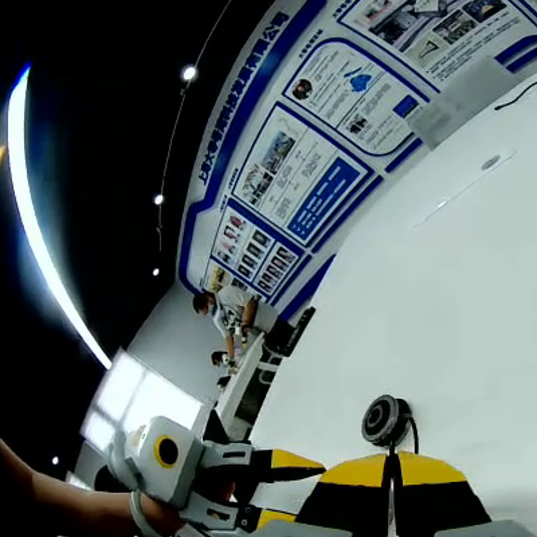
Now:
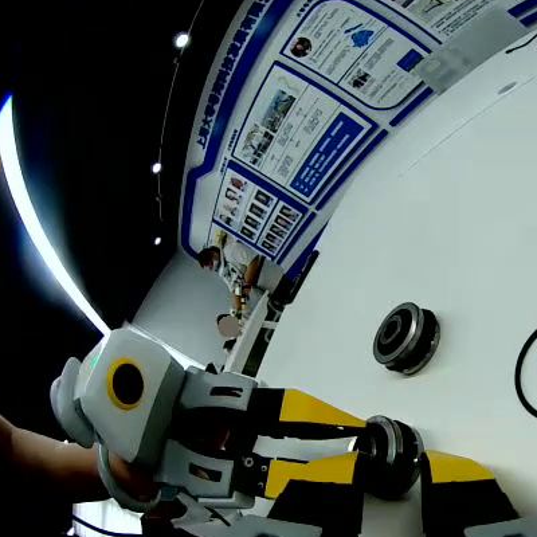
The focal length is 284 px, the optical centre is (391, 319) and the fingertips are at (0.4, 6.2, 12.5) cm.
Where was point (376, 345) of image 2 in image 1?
[364, 427]
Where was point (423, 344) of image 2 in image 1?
[399, 428]
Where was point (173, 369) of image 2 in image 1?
[196, 443]
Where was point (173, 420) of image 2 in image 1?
[196, 476]
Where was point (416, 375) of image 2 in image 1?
[395, 447]
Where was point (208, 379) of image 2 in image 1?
[220, 448]
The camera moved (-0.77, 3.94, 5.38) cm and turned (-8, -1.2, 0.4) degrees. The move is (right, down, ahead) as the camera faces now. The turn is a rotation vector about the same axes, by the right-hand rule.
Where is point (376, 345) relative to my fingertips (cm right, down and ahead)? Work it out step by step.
Same point in image 1: (364, 427)
Lens distortion: too large to triangulate
Depth ≈ 17.9 cm
Right of the camera = (x - centre x) · depth / focal length = (376 - 391) · 17.9 / 284 = -0.9 cm
Down from the camera = (y - centre y) · depth / focal length = (345 - 319) · 17.9 / 284 = 1.6 cm
Offset = (right, down, depth) - fingertips = (-0.9, 1.6, 17.9) - (0.4, 6.2, 12.5) = (-1.3, -4.6, 5.4) cm
Would the fingertips close on that exact spot? no
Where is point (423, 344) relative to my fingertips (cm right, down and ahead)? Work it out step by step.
Same point in image 1: (399, 428)
Lens distortion: too large to triangulate
Depth ≈ 15.8 cm
Right of the camera = (x - centre x) · depth / focal length = (423 - 391) · 15.8 / 284 = 1.8 cm
Down from the camera = (y - centre y) · depth / focal length = (344 - 319) · 15.8 / 284 = 1.4 cm
Offset = (right, down, depth) - fingertips = (1.8, 1.4, 15.8) - (0.4, 6.2, 12.5) = (1.4, -4.8, 3.3) cm
Would the fingertips close on that exact spot? no
